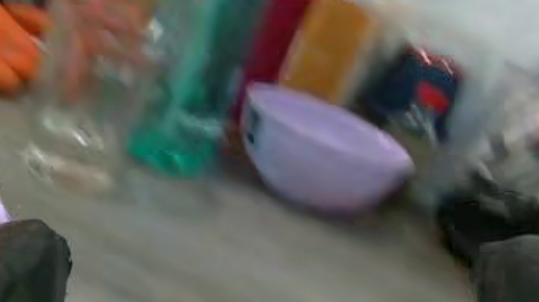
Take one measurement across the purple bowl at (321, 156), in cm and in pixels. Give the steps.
True span ≈ 12.7 cm
Endpoints: (241, 125), (397, 186)
Span in pixels = √((397 - 241)² + (186 - 125)²) = 168 px
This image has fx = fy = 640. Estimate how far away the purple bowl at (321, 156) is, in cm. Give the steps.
Distance from the camera = focal length × true span / span in pixels = 640 × 12.7 / 168 = 48.4 cm
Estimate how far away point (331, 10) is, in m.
0.556
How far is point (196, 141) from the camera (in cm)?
45.2
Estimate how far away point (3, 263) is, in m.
0.077
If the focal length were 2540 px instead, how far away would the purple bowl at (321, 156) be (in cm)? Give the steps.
Distance from the camera = focal length × true span / span in pixels = 2540 × 12.7 / 168 = 192.0 cm
